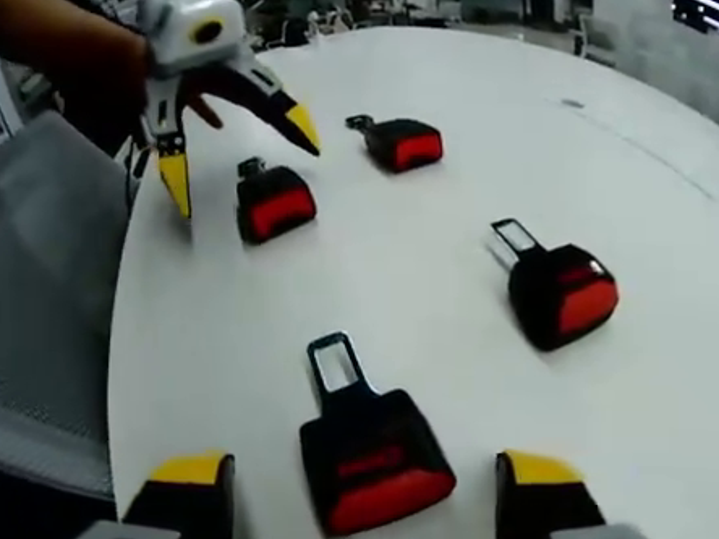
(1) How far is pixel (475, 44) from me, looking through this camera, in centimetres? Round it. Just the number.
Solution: 82
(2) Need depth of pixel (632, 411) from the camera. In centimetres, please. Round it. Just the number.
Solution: 11
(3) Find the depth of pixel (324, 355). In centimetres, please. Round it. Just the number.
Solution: 16
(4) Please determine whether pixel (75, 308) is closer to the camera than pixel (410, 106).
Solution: Yep.
